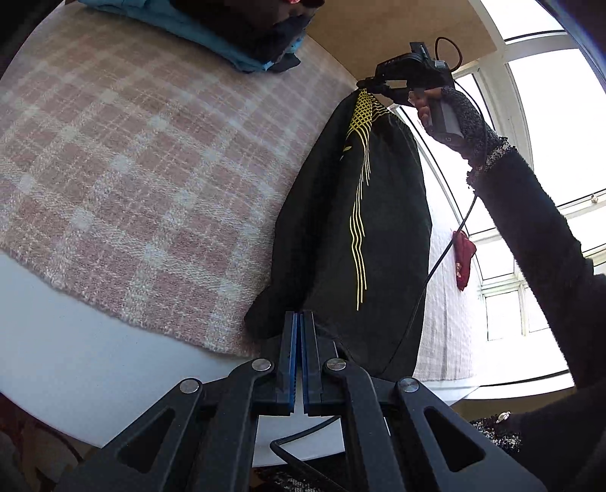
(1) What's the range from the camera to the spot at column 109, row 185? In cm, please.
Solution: Approximately 8 cm.
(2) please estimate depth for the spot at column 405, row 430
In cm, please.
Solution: Approximately 5 cm.
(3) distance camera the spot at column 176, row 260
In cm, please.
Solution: Approximately 10 cm.
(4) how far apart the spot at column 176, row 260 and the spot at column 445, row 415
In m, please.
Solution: Approximately 0.12 m.
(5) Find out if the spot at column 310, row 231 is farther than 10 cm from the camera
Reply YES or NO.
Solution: YES.
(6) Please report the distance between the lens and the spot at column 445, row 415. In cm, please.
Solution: Approximately 4 cm.
